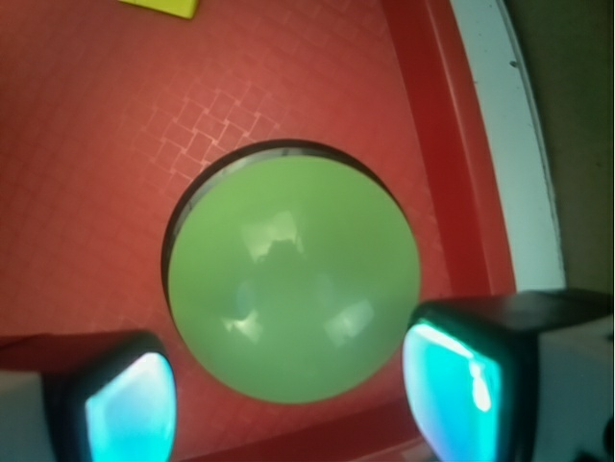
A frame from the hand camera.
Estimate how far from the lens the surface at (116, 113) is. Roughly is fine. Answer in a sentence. The surface at (116, 113) lies at roughly 11 cm from the camera.
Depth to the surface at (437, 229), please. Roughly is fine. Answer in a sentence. The range from the camera to the surface at (437, 229) is 12 cm.
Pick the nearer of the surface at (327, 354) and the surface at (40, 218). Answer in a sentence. Of the surface at (40, 218) and the surface at (327, 354), the one nearer the lens is the surface at (327, 354).
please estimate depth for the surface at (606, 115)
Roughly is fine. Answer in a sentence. The camera depth at the surface at (606, 115) is 10 cm.
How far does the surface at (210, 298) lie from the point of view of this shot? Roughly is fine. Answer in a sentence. The surface at (210, 298) appears at a camera distance of 8 cm.
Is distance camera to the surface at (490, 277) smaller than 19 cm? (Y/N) Y
